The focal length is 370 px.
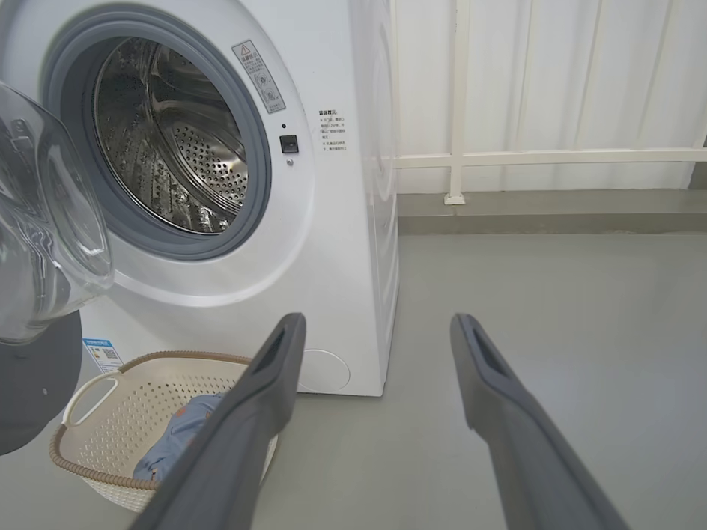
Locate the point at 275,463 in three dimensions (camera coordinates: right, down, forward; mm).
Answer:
(-122, 309, 580)

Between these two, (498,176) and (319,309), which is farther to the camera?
(498,176)

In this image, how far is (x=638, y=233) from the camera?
1.107m

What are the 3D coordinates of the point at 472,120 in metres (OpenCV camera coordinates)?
(0.379, -0.459, 1.169)

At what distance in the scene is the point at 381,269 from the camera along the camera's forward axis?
1.940ft

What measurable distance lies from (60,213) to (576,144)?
1.286 metres

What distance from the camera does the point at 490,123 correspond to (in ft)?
3.815

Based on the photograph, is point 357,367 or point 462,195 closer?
point 357,367

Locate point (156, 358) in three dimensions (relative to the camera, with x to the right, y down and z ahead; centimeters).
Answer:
(-33.5, 16.0, 63.8)

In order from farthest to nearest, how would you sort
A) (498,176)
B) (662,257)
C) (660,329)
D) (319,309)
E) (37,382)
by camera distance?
1. (498,176)
2. (662,257)
3. (660,329)
4. (319,309)
5. (37,382)

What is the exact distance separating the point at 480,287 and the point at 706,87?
897 mm

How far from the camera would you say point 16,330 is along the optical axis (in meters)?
0.328

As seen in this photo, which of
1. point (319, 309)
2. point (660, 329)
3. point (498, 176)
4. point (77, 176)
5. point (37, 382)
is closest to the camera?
point (37, 382)

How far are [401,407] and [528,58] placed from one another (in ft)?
3.349

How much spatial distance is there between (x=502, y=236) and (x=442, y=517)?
2.947 ft

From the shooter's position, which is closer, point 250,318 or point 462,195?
point 250,318

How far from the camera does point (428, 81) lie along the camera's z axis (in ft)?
3.647

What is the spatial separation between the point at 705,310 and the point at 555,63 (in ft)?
2.510

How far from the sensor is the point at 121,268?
0.610 m

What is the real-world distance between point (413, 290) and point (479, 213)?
0.387 m

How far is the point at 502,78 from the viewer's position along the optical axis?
1.095 meters

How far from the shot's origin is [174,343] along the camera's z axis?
26.06 inches

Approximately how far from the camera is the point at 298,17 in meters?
0.377
